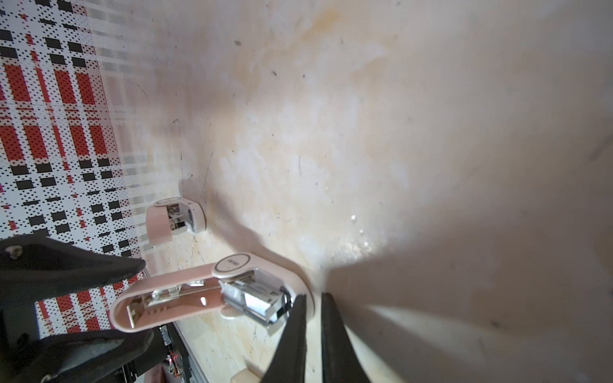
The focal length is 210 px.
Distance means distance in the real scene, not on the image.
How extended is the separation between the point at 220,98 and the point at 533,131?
0.138 meters

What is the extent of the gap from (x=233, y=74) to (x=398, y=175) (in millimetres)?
101

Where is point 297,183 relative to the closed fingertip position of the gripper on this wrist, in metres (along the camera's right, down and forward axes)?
(-0.005, -0.052, 0.001)

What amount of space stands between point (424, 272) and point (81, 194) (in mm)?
803

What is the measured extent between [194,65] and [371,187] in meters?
0.148

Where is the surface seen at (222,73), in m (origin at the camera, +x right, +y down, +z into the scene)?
(-0.051, -0.061, 0.124)

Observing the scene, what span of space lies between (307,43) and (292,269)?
0.096m

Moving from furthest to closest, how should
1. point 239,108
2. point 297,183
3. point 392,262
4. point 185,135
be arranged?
point 185,135 → point 239,108 → point 297,183 → point 392,262

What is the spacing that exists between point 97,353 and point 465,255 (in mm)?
203

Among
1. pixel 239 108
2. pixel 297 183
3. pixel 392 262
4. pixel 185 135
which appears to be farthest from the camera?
pixel 185 135

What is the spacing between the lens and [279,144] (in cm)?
9.9

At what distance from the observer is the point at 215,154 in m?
0.149

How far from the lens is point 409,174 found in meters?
0.062

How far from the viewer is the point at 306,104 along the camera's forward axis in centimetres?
8.3

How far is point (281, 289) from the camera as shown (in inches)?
4.28

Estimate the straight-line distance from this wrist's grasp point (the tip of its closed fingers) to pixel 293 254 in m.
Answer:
0.025

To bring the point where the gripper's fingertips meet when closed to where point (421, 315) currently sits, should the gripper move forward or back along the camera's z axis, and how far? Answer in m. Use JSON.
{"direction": "back", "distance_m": 0.025}

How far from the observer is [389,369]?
0.271 feet

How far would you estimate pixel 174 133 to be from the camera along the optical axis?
0.684 feet

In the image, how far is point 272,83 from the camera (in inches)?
3.74

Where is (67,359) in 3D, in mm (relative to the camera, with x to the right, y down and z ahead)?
(-149, 99, 131)

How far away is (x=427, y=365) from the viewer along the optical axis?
0.071 meters

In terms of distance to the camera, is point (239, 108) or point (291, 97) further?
point (239, 108)

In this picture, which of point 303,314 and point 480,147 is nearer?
point 480,147

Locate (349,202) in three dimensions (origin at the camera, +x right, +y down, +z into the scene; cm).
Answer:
(1.4, 0.5, 7.9)

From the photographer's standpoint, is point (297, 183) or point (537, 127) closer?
point (537, 127)

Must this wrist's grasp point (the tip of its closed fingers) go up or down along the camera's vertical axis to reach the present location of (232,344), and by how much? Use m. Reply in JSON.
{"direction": "down", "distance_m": 0.091}
